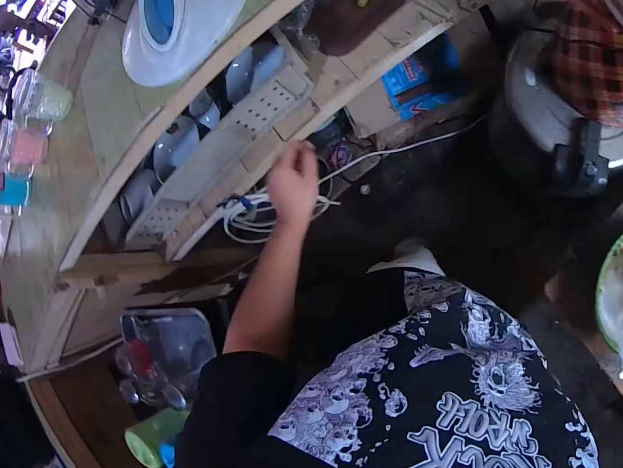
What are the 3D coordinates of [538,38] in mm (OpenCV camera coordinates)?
(458, -422, 531)

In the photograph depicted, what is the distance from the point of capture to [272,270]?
460 millimetres

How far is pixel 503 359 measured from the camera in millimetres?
260

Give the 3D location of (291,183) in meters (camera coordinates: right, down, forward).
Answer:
(-0.030, -0.072, 0.497)

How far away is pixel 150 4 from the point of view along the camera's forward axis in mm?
373

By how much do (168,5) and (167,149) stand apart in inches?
18.39

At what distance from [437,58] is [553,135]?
534mm

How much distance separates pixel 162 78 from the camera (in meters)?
0.410

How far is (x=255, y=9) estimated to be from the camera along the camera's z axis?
0.374 m

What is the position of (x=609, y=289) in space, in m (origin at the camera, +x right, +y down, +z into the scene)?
(0.451, 0.102, 0.385)

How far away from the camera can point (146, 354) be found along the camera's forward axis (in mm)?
815

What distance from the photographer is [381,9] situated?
0.619m

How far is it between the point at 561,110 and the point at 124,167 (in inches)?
30.48

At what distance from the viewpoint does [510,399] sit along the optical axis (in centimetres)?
22.7

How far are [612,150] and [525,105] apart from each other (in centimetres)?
20.0

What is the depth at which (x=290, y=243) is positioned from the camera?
48.6cm
